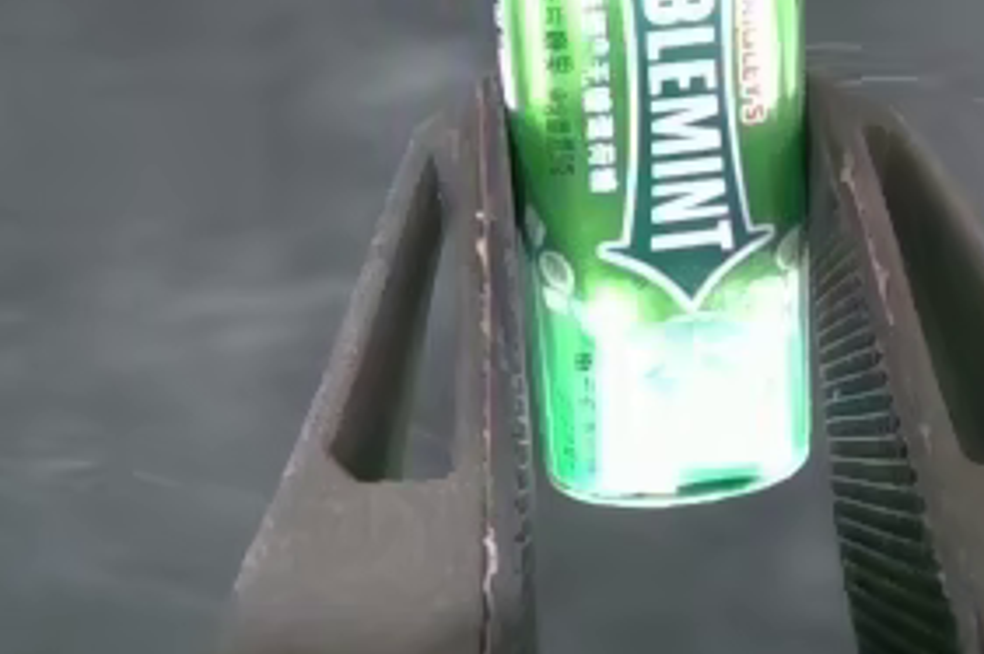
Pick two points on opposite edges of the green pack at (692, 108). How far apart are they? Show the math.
Real size ≈ 2.8 cm
Endpoints: (511, 124), (800, 99)
Size in pixels = √((800 - 511)² + (124 - 99)²) = 290 px
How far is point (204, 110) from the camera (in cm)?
15.6
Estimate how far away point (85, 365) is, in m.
0.163
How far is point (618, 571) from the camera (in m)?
0.194
